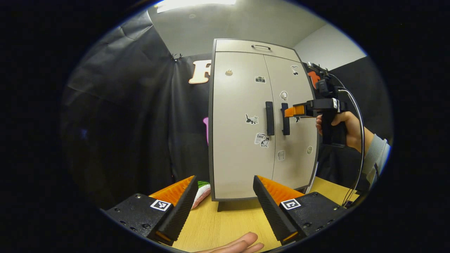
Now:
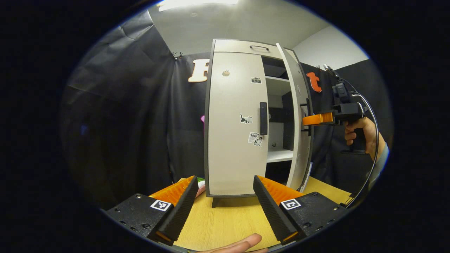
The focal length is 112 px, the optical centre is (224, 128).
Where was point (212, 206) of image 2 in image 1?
[218, 210]
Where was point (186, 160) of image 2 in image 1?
[189, 163]
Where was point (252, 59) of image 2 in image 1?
[255, 59]
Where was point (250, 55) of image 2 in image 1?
[253, 55]
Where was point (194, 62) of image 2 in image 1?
[195, 63]
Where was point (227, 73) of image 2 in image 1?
[231, 73]
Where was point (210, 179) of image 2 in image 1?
[215, 182]
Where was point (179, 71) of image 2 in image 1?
[179, 72]
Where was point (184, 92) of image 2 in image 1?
[184, 94]
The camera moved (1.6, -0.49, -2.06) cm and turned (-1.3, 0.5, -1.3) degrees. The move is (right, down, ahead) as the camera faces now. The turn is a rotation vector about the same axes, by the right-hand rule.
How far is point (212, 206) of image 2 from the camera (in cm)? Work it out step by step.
Same point in image 1: (218, 210)
Lens distortion: too large to triangulate
Depth ≈ 47.7 cm
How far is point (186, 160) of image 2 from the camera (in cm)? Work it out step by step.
Same point in image 1: (189, 163)
Lens distortion: too large to triangulate
Depth ≈ 88.0 cm
